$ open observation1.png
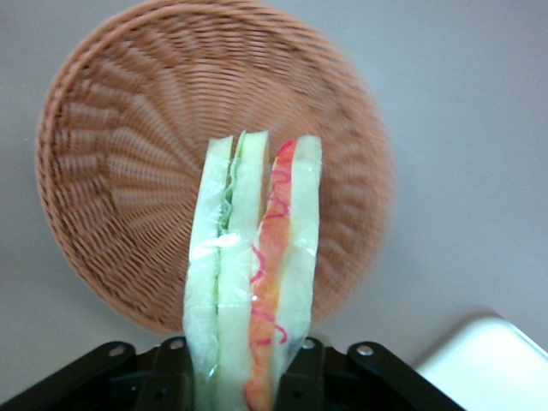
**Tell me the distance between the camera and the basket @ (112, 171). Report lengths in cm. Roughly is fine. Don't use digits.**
thirty-two centimetres

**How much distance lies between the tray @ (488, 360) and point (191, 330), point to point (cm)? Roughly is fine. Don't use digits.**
thirty-seven centimetres

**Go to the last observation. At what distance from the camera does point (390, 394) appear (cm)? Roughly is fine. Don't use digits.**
nine centimetres

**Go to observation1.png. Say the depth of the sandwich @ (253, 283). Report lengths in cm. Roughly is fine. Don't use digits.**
twelve centimetres

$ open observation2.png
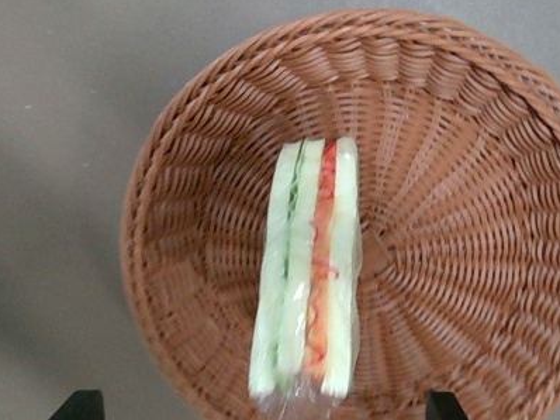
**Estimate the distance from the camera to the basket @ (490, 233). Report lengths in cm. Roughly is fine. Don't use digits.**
thirty-four centimetres

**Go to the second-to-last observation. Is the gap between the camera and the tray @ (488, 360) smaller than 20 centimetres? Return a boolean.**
false

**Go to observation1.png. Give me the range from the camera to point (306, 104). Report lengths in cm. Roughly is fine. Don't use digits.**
twenty-eight centimetres

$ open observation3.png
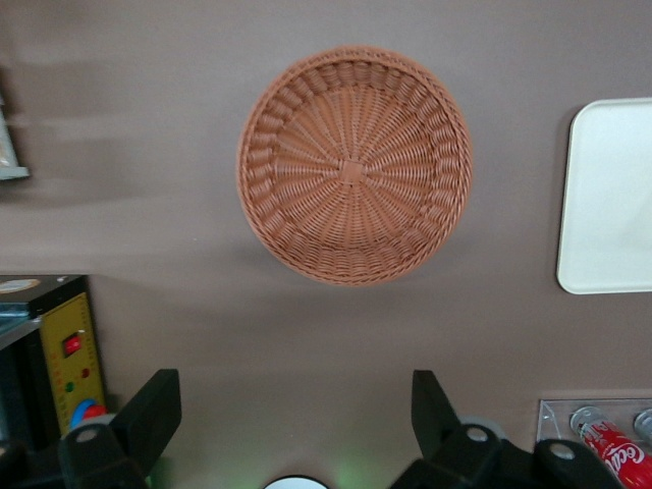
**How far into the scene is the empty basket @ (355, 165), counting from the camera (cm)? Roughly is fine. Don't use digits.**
fifty-three centimetres

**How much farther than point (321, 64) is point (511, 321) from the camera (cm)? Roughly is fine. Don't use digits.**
thirteen centimetres

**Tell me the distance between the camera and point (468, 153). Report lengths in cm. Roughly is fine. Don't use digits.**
forty-eight centimetres

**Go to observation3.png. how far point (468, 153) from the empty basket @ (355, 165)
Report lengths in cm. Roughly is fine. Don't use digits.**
fourteen centimetres

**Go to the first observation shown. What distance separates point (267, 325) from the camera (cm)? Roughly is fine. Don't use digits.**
eleven centimetres

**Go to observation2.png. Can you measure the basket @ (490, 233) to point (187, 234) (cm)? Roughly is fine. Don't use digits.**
twenty centimetres

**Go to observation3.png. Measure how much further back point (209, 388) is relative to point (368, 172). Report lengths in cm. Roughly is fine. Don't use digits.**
ten centimetres

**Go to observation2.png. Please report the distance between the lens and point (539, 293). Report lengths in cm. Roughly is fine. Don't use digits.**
thirty-four centimetres

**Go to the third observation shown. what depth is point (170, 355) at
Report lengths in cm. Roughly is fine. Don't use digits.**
sixty-two centimetres

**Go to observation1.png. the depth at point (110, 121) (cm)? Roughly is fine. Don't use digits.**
thirty centimetres

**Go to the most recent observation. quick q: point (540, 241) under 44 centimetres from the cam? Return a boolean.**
false

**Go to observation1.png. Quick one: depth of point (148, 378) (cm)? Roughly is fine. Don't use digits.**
nine centimetres

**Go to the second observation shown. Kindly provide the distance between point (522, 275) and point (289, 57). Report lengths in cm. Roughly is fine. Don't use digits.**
twenty centimetres

